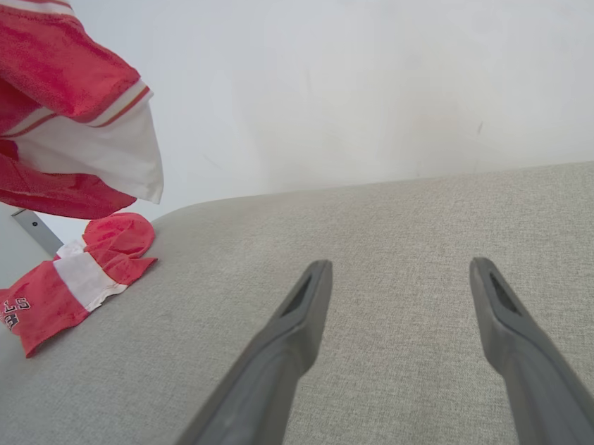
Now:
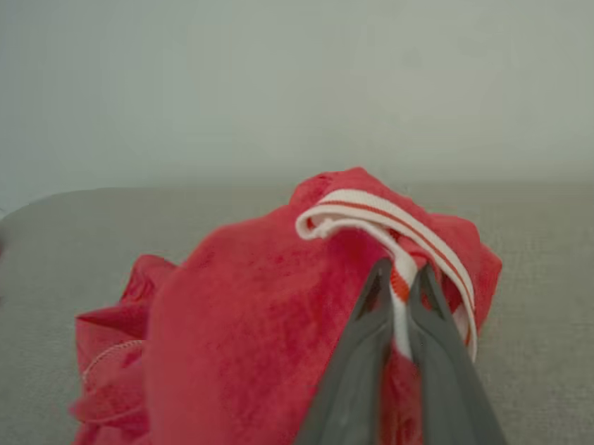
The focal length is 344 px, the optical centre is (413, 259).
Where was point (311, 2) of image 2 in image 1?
[406, 25]
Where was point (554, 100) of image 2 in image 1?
out of view
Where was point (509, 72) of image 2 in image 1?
[581, 73]
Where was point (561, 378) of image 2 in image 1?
out of view
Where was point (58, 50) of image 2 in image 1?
[196, 76]
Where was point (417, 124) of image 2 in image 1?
[493, 127]
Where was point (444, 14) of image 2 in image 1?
[522, 25]
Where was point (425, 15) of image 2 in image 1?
[505, 27]
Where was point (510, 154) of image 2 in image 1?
[583, 152]
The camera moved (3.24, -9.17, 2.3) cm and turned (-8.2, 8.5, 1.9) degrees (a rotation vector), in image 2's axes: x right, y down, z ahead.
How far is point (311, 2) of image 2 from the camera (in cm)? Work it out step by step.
Same point in image 1: (406, 25)
Lens distortion: small
Corrected for the turn = (406, 25) rotated by (8.2, -8.5, -1.9) degrees = (340, -59)
Parallax in y = -59 - 2 = -61 px
Pixels from centre = -59 - 259 = -318 px
Depth = (focal length × move down - pixels from centre × move ahead) / parallax = (344 × (-9.17) - (-318) × 2.3) / (-61) = (-3154.48 - (-731.4)) / (-61) = -2423.08 / (-61) = 39.7 cm
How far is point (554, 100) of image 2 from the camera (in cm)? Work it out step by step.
Same point in image 1: out of view, so can't triangulate
Depth by eye ≈ 44.1 cm
